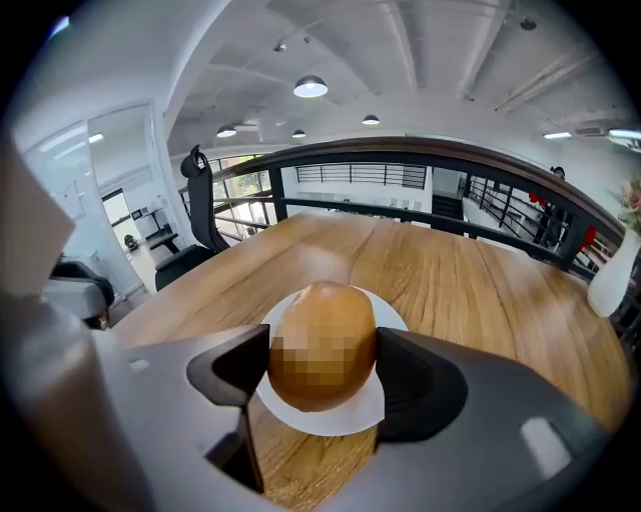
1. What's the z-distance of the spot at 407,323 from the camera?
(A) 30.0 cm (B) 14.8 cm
B
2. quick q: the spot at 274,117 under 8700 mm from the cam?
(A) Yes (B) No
A
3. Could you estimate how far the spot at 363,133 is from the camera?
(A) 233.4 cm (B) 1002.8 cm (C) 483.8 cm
C
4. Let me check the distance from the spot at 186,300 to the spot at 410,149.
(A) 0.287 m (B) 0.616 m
B
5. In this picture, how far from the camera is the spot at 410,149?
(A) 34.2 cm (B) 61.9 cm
A
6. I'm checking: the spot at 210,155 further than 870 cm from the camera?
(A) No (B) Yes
A
